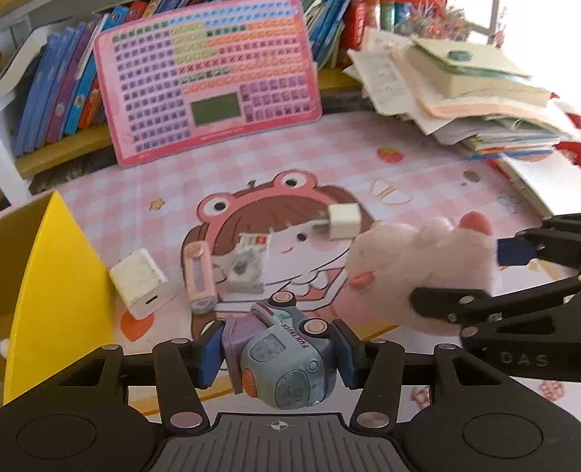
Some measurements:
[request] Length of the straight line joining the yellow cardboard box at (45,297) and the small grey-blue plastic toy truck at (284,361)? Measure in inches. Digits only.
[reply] 6.0
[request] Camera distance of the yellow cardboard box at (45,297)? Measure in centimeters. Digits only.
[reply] 15.2
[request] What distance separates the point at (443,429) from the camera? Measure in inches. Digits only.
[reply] 2.0
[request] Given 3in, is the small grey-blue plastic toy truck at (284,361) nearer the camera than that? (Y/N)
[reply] N
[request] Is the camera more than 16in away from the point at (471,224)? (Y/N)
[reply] N
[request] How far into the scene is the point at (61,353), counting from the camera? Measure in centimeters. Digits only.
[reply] 14.9
